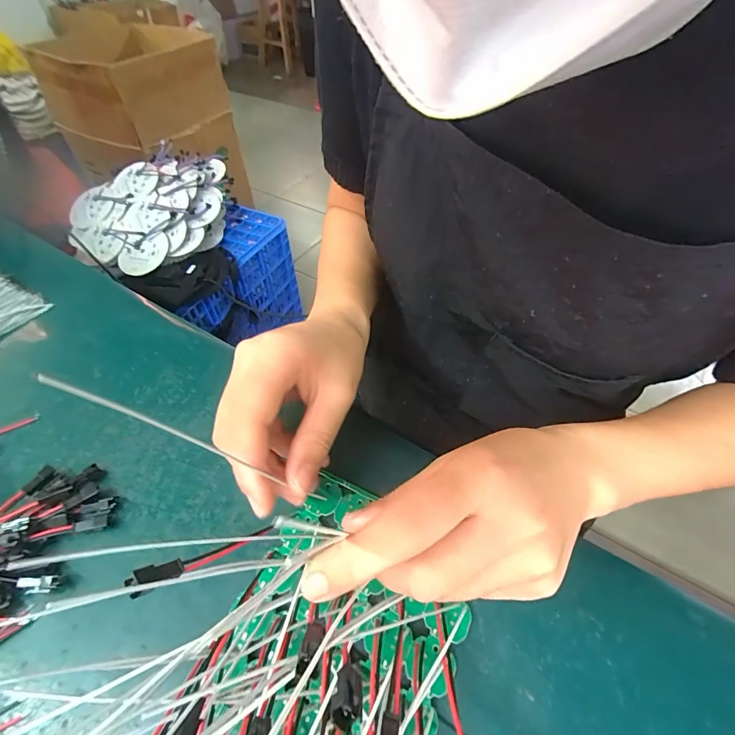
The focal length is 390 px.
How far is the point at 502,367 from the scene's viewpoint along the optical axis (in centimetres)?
28.9

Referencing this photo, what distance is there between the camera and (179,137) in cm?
127.1

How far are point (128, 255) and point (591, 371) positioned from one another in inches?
37.25

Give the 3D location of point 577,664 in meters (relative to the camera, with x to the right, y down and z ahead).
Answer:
(0.100, 0.142, 0.188)

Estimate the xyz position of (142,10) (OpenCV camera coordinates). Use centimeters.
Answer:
(-113.7, -180.8, 198.7)

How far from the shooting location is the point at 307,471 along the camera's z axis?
0.193 m

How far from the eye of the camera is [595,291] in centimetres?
19.9

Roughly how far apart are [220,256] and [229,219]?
174 mm

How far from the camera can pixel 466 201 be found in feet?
0.721

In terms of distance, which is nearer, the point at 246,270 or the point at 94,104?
the point at 246,270

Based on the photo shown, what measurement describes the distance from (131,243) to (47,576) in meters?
0.851

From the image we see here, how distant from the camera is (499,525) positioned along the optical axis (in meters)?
0.150

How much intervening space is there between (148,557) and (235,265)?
0.835 meters

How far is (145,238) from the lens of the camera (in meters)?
0.871

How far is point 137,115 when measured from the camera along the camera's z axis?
1117 mm

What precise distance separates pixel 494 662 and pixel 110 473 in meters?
0.248

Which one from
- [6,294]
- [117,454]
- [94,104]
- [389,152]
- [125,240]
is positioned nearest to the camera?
[389,152]

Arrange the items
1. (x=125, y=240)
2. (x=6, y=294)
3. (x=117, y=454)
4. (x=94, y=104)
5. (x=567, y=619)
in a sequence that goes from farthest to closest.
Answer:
1. (x=94, y=104)
2. (x=125, y=240)
3. (x=6, y=294)
4. (x=117, y=454)
5. (x=567, y=619)

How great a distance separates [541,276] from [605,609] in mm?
178

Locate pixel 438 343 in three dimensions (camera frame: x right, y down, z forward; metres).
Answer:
(0.055, -0.018, 0.302)

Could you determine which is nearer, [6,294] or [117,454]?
[117,454]

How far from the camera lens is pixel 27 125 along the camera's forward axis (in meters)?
1.394

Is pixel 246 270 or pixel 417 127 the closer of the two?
pixel 417 127
